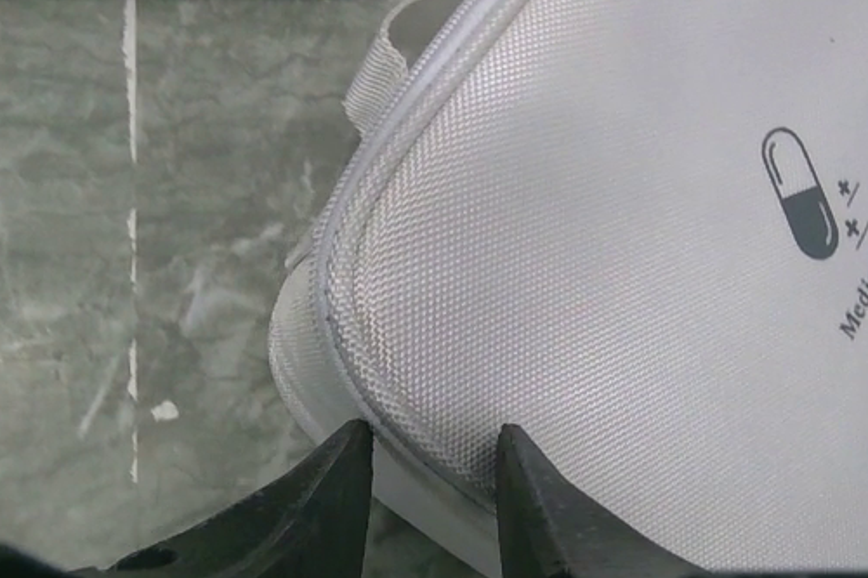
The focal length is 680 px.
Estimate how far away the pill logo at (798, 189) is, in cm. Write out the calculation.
True size ≈ 4.2 cm
Endpoints: (774, 131), (827, 258)
Size in the image = √((827 - 774)² + (258 - 131)²) = 138 px
Distance = focal length × true size / size in the image = 680 × 4.2 / 138 = 20.7 cm
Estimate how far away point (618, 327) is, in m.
0.167
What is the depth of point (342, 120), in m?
0.236
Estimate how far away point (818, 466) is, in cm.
19.6
